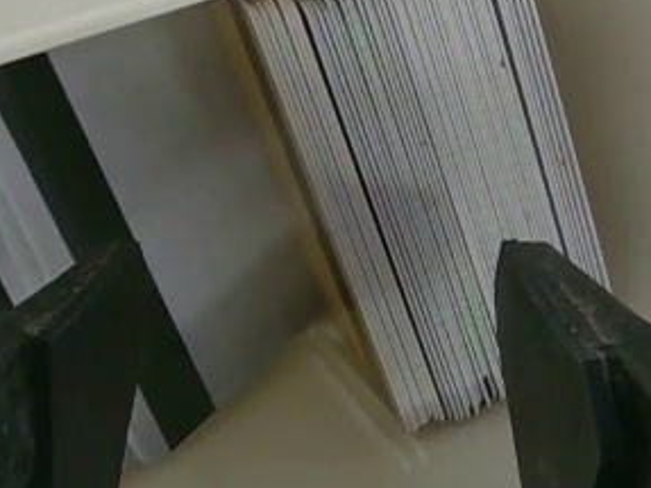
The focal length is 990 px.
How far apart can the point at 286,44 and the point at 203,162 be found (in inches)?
1.69

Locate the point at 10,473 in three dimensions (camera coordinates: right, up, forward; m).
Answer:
(-0.029, -0.021, 0.094)

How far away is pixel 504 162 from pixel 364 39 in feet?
0.114

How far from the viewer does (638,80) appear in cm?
16.4

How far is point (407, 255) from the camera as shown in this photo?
17.3cm

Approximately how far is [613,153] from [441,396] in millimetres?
55

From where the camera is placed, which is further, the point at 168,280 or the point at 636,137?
the point at 168,280

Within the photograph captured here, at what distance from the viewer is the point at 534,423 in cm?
12.7

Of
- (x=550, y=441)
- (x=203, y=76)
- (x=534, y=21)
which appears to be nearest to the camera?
(x=550, y=441)

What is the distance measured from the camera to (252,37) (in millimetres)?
156

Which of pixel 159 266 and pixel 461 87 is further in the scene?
pixel 159 266

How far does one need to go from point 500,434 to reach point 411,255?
0.127 feet

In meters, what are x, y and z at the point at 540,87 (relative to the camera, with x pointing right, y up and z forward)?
(0.038, 0.027, 0.168)

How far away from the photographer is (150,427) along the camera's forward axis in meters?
0.197

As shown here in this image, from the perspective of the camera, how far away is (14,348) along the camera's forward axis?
0.333ft

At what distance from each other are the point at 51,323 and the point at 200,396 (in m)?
0.098

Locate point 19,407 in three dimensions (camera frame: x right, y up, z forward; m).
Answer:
(-0.029, -0.015, 0.096)

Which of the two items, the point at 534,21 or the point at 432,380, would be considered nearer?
the point at 534,21

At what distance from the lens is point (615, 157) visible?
17.6 centimetres

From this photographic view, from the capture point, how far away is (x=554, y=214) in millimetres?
178

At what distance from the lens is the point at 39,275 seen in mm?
180

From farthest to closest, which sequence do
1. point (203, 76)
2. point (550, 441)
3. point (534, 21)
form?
point (203, 76), point (534, 21), point (550, 441)
